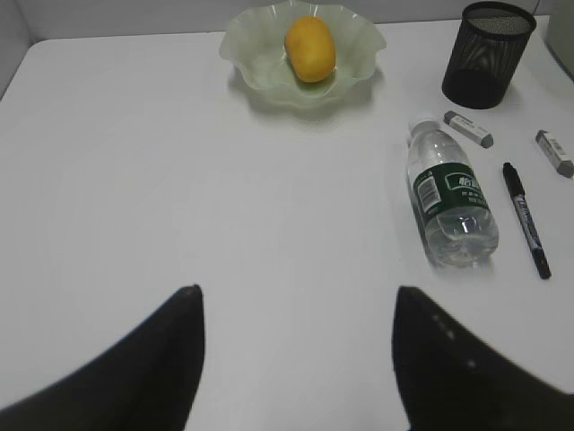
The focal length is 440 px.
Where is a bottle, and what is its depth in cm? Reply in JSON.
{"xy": [461, 231], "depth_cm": 37.7}
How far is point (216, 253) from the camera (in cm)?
41.4
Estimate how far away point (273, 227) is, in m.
0.434
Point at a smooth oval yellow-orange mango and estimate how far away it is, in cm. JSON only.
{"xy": [309, 45], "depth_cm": 56.2}
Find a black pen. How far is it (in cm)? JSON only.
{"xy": [511, 175], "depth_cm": 46.8}
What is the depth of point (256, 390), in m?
0.334
